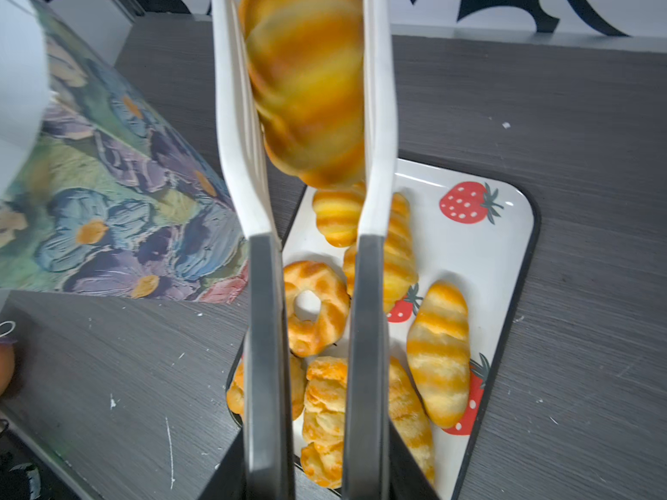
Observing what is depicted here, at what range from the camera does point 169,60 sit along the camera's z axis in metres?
0.521

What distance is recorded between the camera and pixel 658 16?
1.064 ft

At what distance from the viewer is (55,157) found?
15.2 cm

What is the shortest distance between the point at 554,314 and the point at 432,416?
0.155 metres

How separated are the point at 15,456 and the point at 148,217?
0.500 m

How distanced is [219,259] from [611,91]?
45.7 centimetres

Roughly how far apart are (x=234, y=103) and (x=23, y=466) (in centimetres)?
62.1

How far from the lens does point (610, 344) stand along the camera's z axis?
284 mm

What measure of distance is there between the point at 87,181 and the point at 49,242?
0.144ft

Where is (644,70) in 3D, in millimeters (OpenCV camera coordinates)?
(332, -179, 332)

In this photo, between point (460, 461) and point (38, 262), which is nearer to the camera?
point (38, 262)

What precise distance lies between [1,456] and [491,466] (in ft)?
2.202

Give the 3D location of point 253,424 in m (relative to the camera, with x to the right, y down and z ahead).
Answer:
(-0.017, 0.035, 0.061)

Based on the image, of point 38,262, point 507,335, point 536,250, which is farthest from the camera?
point 536,250

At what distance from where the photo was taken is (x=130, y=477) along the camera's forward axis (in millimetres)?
364

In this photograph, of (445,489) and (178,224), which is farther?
(445,489)

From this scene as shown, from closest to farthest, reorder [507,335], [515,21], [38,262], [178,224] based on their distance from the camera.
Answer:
[38,262] < [178,224] < [507,335] < [515,21]

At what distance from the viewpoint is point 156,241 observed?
228 mm

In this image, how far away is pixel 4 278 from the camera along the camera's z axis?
0.523 feet

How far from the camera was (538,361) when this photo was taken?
294mm

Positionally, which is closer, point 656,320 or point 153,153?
point 153,153

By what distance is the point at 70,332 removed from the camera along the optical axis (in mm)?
443

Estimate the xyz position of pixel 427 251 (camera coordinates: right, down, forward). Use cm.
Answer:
(10.6, 0.2, 33.8)
